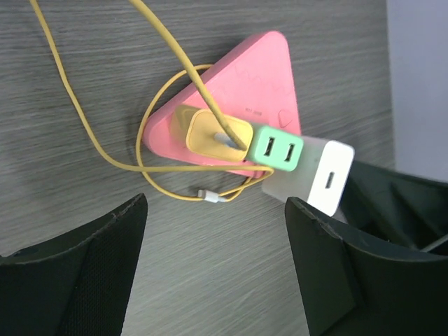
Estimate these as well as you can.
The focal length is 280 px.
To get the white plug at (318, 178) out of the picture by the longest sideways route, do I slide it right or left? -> Left
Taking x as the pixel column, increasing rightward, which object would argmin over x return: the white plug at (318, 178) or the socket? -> The socket
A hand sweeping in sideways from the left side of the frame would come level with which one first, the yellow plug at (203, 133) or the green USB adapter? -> The yellow plug
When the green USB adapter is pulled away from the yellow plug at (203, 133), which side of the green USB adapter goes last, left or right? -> Left
